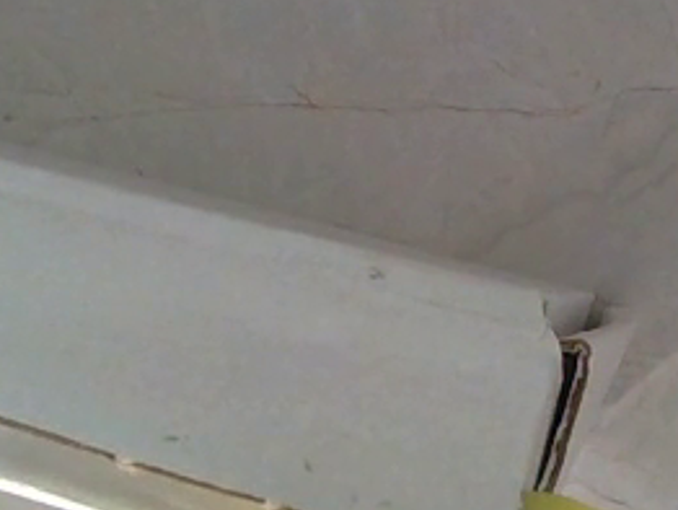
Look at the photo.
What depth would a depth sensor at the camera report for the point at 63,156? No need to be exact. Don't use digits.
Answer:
Twenty-five centimetres
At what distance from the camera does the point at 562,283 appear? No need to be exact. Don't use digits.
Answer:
Twenty-two centimetres
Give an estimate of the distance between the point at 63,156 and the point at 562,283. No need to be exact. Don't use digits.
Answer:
Twelve centimetres
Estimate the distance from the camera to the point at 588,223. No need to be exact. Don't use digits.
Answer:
Twenty-one centimetres
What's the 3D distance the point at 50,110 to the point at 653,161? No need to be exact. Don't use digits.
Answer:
Fourteen centimetres
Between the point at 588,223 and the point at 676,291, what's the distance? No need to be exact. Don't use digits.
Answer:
Two centimetres
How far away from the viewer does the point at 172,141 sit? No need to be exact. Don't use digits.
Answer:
Twenty-four centimetres
